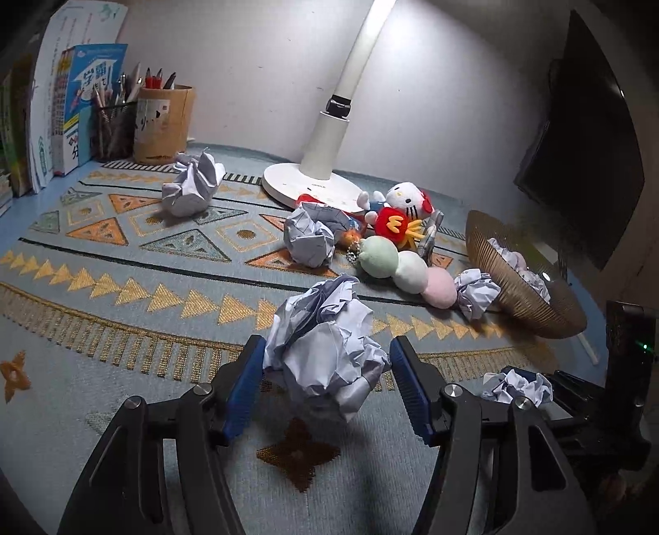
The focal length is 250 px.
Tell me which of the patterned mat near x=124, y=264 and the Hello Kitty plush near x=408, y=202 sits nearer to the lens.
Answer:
patterned mat
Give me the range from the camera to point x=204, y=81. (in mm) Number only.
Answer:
291
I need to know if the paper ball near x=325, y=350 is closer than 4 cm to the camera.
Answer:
no
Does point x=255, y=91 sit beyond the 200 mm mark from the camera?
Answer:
yes
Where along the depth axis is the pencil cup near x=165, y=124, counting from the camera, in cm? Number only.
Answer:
25.8
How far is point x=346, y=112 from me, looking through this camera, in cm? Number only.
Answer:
31.0
